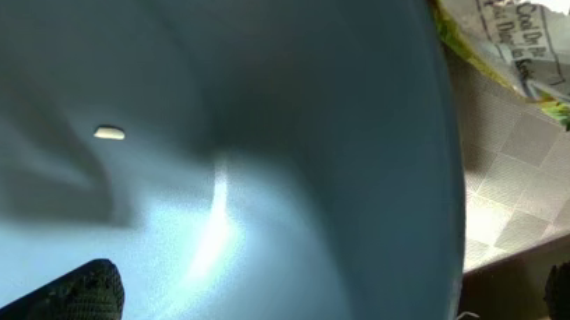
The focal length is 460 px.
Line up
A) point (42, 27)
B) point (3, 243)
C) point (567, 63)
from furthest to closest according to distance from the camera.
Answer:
1. point (3, 243)
2. point (42, 27)
3. point (567, 63)

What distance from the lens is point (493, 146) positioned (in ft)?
0.362

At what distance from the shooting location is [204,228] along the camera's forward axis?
117mm

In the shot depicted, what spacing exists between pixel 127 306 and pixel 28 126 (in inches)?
2.03

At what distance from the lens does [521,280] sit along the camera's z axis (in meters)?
0.121

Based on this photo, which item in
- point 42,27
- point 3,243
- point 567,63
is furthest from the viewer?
point 3,243

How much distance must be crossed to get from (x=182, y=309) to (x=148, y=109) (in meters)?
0.054

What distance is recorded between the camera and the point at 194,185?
0.113 metres

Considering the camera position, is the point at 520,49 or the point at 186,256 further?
the point at 186,256

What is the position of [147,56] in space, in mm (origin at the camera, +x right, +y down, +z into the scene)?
(-30, -23, 101)

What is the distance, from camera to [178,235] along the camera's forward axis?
0.118m

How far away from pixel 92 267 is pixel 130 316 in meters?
0.039

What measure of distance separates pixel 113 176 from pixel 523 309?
0.359ft

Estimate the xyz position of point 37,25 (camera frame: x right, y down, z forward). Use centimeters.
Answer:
(-5.2, -2.8, 9.9)

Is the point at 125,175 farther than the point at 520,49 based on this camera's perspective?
Yes

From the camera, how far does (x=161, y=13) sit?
3.83 inches

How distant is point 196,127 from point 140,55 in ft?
0.065

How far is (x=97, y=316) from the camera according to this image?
0.298ft

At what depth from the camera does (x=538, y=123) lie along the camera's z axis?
0.107 meters

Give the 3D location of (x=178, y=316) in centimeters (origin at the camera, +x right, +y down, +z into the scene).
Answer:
(-2.7, 4.1, 12.6)

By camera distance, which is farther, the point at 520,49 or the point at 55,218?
the point at 55,218

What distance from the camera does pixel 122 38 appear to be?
100mm
